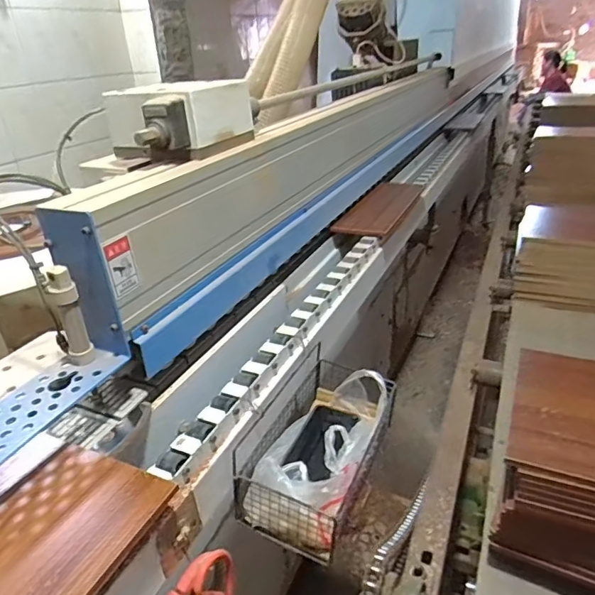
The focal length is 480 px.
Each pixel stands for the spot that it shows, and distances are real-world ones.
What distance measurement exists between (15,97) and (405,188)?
1.985 metres

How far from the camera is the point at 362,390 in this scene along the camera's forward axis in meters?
0.771

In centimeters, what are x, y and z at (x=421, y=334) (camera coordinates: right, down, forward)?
(62.4, 18.4, 243.2)

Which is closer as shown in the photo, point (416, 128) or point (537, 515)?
point (537, 515)

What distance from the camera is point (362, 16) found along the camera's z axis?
1483 mm

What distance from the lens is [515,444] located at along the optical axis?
533 mm

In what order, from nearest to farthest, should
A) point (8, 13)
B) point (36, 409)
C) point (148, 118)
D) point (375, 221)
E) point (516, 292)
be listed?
1. point (36, 409)
2. point (148, 118)
3. point (375, 221)
4. point (516, 292)
5. point (8, 13)

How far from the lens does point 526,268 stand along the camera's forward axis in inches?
47.79

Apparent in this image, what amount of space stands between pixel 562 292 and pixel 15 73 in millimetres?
2497

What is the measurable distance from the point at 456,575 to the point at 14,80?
2.666 metres

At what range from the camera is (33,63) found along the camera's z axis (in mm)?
2370

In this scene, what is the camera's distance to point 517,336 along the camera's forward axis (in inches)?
42.50

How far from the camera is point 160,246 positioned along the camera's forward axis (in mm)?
740

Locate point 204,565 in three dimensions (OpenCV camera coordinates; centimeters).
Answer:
(-10.1, 29.0, 52.2)

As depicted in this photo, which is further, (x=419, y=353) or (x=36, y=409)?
(x=419, y=353)

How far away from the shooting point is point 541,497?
52.5cm

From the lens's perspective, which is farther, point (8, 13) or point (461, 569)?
point (8, 13)

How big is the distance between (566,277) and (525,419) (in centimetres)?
74.3

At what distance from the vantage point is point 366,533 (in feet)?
4.808

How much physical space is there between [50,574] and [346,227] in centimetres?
85.5

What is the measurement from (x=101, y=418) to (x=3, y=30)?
7.898 feet

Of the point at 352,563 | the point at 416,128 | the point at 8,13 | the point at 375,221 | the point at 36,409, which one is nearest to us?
the point at 36,409

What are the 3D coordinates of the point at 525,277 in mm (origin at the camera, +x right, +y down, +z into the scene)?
(581, -51, 1229)
